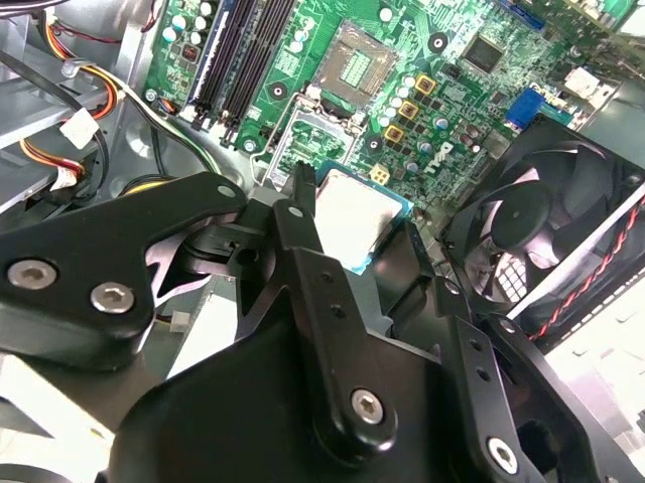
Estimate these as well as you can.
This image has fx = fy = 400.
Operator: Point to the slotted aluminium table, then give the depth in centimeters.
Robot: no slotted aluminium table in this image
Operator: Point to the black fan, then give the depth in centimeters.
Robot: column 533, row 231, 18.8 cm
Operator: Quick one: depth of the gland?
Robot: not found
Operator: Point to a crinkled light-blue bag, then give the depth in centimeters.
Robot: crinkled light-blue bag not visible
